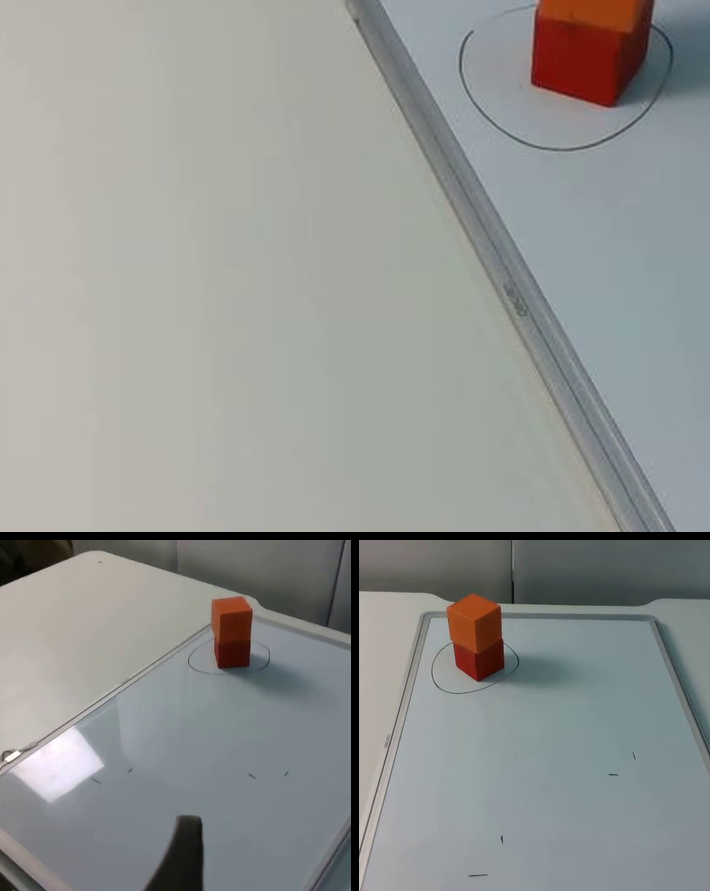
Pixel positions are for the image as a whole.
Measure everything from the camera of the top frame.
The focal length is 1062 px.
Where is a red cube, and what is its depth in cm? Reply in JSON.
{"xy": [594, 58], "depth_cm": 57.2}
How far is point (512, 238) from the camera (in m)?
0.533
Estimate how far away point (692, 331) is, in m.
0.490
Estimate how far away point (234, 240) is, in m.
0.543
